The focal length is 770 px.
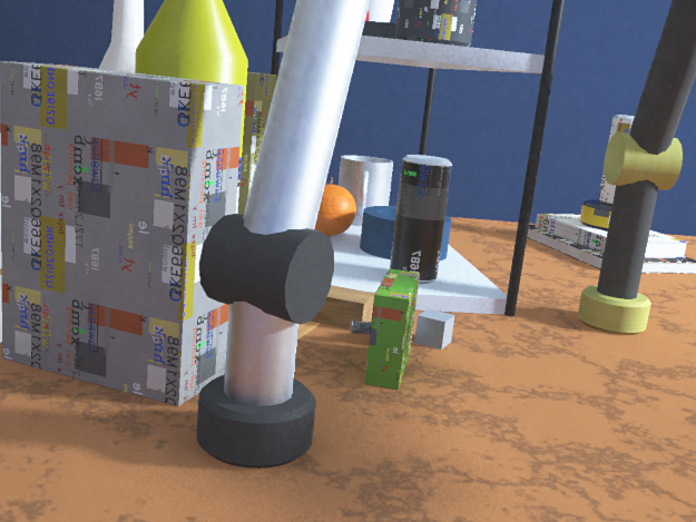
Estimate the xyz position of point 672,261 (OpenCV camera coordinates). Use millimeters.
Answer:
(461, 0, 1100)

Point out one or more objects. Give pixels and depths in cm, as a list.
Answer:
- box (115, 224): 51.6 cm
- block (345, 307): 71.6 cm
- mug (365, 181): 106.6 cm

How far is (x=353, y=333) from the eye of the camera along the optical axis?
0.682m

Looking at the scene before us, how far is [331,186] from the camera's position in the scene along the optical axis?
1011mm

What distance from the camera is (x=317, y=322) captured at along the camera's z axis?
2.389 feet

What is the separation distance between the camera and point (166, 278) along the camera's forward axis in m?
0.510

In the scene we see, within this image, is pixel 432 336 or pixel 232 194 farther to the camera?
pixel 432 336

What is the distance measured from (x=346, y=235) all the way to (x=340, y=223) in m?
0.046

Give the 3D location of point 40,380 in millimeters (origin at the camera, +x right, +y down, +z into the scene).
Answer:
(-218, 84, 547)

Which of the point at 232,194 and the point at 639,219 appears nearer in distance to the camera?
the point at 232,194

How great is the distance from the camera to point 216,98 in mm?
502

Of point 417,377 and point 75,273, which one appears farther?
point 417,377

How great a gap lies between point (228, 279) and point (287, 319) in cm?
4.1

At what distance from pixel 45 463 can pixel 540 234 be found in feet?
3.033

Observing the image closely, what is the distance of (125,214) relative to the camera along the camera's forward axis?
1.678 ft

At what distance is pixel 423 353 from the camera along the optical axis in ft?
2.224

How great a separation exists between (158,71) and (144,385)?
233mm

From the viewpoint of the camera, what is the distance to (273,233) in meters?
0.441
